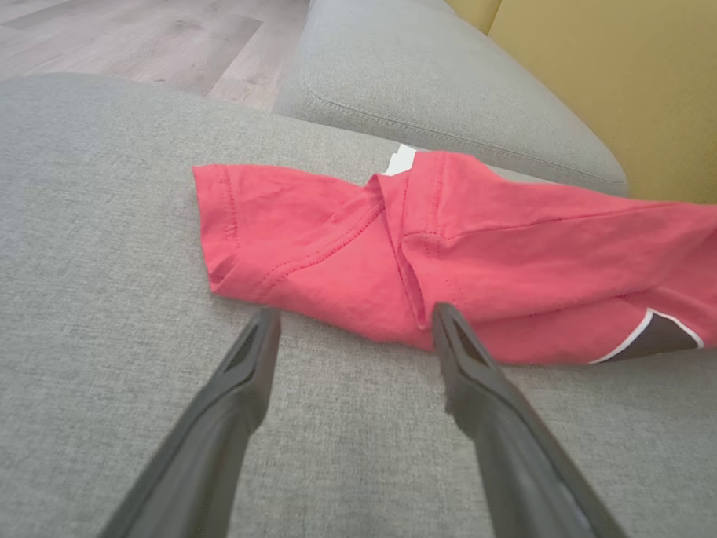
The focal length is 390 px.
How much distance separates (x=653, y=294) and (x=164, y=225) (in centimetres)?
23.2

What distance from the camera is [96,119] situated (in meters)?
0.25

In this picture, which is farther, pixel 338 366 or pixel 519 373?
pixel 519 373

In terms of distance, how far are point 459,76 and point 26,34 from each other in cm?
142.2

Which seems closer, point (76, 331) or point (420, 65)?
point (76, 331)

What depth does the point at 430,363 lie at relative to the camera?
0.537ft

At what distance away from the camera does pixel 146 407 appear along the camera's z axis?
4.88 inches

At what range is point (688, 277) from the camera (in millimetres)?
185

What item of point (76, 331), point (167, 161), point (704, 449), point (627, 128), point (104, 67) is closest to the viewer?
point (76, 331)

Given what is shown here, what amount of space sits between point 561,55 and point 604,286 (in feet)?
3.21

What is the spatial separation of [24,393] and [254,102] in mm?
1285

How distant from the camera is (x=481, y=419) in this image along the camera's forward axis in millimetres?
76

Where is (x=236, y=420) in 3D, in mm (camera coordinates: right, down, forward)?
(-24, 29, 73)

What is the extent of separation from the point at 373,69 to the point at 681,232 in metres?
0.48

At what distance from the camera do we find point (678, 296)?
0.565 feet

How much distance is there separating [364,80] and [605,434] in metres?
0.50

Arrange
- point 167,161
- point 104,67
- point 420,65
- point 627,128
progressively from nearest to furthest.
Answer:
1. point 167,161
2. point 420,65
3. point 627,128
4. point 104,67

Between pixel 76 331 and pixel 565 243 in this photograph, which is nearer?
pixel 76 331

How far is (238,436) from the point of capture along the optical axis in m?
0.07

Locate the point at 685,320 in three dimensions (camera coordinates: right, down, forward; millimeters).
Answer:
(150, 23, 172)

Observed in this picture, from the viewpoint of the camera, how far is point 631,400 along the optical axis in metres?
0.17

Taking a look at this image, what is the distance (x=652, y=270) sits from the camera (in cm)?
16.8

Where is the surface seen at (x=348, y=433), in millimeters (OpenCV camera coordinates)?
(-4, 59, 135)
